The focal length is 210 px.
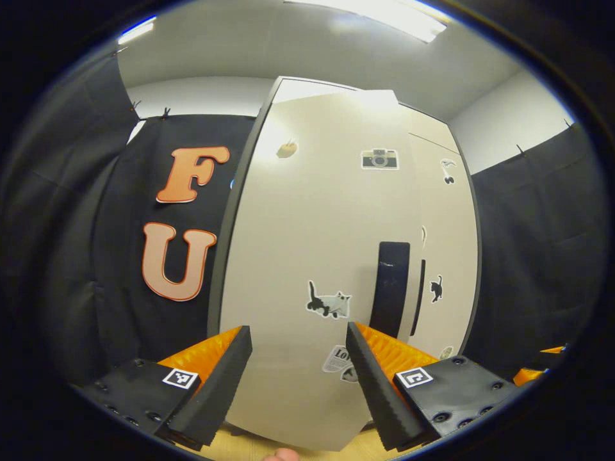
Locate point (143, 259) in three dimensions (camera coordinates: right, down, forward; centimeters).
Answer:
(-64.5, 12.8, 60.8)

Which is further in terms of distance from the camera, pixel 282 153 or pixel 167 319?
pixel 167 319

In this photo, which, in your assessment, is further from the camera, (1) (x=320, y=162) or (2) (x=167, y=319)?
(2) (x=167, y=319)

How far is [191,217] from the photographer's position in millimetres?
694

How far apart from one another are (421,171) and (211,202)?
0.716 metres

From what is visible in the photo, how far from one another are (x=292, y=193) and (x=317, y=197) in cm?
3.9

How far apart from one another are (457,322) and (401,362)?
1.235ft

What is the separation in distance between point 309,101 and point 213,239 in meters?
0.604

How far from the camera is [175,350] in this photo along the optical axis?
0.588m

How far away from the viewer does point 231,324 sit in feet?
0.815

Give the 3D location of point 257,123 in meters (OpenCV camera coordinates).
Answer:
(-0.095, -0.241, 0.344)

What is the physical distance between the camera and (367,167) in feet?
1.007

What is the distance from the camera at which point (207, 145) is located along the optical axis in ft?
2.598

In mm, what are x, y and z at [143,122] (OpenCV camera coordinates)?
(-905, -700, 701)

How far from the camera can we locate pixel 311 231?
291mm

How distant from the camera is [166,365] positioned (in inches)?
2.49

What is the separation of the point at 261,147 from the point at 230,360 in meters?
0.346

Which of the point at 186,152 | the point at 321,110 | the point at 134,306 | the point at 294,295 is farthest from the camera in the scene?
the point at 186,152

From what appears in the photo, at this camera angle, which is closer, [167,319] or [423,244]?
[423,244]

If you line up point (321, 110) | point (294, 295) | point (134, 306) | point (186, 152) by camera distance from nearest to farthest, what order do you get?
point (294, 295)
point (321, 110)
point (134, 306)
point (186, 152)

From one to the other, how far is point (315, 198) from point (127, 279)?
856mm

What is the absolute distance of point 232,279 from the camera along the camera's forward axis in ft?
0.868

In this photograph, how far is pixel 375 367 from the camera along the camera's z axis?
0.259ft
